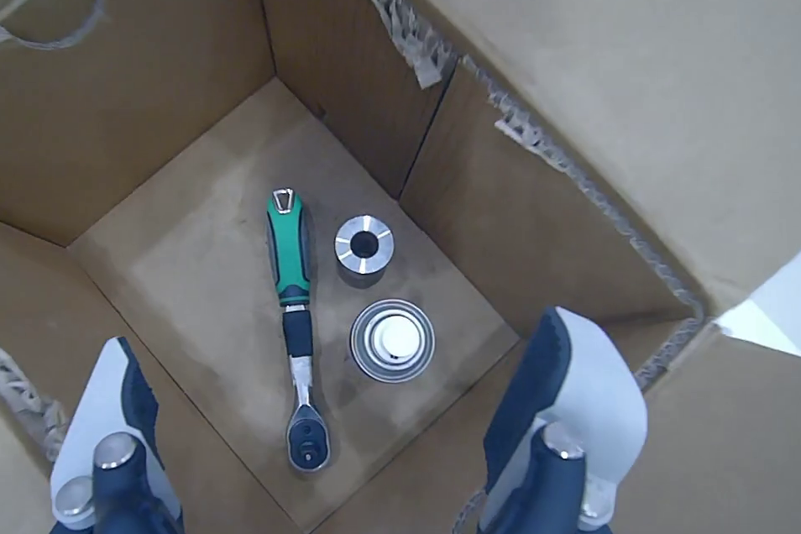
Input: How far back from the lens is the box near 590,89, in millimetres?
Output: About 149 millimetres
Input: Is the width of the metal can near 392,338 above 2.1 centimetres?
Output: Yep
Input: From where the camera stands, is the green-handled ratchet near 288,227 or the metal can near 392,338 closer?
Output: The metal can
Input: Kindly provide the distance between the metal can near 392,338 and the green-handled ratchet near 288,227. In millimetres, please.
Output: About 129 millimetres
